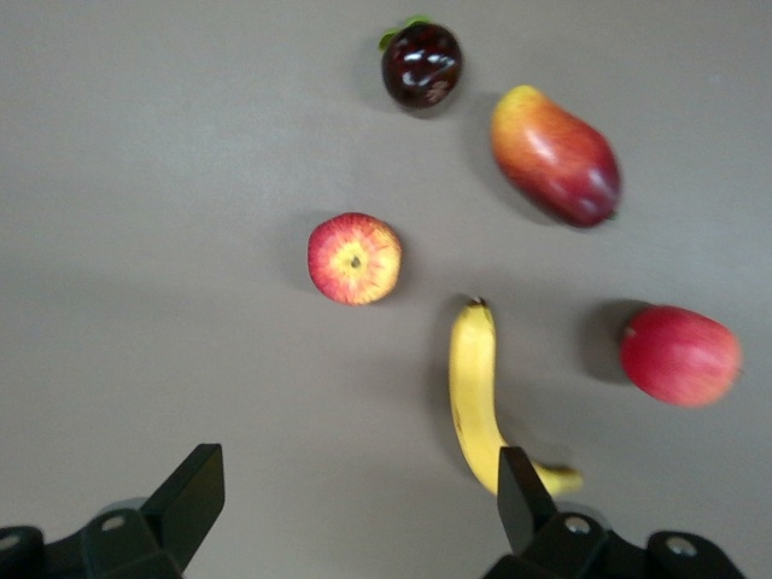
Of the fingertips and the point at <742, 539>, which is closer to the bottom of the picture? the point at <742, 539>
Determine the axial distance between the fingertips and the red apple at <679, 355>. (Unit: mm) 174 millimetres
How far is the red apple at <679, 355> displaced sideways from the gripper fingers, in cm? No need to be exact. 22 centimetres right
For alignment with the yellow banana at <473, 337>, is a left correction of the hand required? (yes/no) no
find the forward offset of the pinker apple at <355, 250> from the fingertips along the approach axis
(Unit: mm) 184 millimetres
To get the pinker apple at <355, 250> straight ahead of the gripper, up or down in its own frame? up
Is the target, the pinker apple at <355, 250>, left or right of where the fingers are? left
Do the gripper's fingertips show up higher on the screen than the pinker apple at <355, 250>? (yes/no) no
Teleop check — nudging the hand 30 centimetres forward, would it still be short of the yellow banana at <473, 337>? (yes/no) no
